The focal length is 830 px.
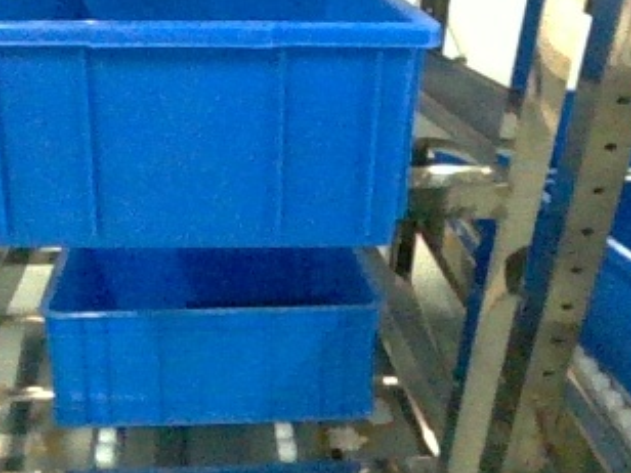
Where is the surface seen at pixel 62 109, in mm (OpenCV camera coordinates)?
(-175, -88, 558)

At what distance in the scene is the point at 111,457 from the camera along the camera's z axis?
3.342 ft

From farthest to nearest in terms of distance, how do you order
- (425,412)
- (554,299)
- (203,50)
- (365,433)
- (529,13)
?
(365,433) → (425,412) → (554,299) → (529,13) → (203,50)

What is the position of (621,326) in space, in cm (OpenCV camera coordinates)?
(37.5, 11.1, 105.8)

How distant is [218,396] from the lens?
3.477ft

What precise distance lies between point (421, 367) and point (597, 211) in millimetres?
454

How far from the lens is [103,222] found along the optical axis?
0.600 metres

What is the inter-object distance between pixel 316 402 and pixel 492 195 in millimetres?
414

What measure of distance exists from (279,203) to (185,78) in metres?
0.116

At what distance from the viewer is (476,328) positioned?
910mm

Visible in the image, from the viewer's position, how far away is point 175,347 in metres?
1.021

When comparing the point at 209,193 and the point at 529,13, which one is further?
the point at 529,13

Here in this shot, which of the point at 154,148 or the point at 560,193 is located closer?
the point at 154,148

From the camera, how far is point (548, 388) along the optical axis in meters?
1.011

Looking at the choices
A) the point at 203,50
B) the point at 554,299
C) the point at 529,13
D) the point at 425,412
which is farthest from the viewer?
the point at 425,412

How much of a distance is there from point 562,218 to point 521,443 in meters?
0.329

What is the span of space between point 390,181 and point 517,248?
0.910ft

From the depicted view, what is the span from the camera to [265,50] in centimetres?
55.3

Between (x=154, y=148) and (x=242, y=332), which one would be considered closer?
(x=154, y=148)

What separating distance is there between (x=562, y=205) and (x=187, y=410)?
1.712 feet

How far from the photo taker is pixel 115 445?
1033 millimetres

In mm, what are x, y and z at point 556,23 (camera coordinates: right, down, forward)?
(205, -183, 718)

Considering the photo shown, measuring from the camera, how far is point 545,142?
782 millimetres
